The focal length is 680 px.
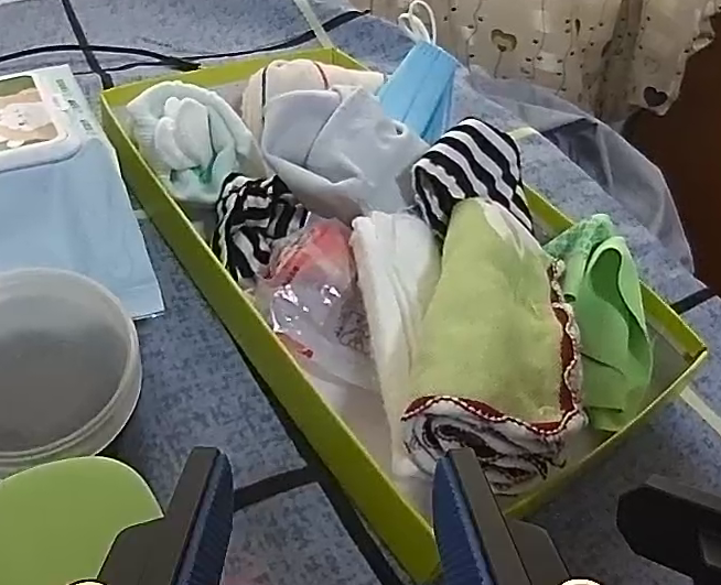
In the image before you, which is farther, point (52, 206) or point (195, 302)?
point (195, 302)

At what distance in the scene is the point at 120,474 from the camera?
153mm

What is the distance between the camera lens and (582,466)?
21.4 cm

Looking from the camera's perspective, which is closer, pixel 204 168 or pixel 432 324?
pixel 432 324

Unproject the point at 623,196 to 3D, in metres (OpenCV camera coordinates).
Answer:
(0.320, -0.116, 0.776)

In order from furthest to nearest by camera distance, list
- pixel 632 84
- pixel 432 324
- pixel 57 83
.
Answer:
pixel 632 84 → pixel 57 83 → pixel 432 324

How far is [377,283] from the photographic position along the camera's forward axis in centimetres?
24.0

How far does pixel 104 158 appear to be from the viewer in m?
0.239

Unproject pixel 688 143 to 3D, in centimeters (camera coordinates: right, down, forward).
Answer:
(52.9, -23.8, 98.3)

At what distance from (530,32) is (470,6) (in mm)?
88

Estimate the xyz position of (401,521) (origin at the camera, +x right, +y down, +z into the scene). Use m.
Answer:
(0.013, 0.068, 0.195)

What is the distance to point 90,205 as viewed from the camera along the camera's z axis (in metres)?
0.230

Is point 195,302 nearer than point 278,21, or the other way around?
point 195,302

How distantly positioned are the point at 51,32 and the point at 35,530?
1.421 ft

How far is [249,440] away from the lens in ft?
0.762

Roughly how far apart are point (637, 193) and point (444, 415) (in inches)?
26.46

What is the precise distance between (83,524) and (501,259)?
162 millimetres

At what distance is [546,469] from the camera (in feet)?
0.651

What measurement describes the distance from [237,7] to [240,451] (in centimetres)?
37.4

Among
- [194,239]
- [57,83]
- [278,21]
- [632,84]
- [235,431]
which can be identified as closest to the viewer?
[235,431]

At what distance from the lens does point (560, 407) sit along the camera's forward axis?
199 mm

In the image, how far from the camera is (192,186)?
0.282 meters

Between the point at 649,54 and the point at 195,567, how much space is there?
1009 millimetres
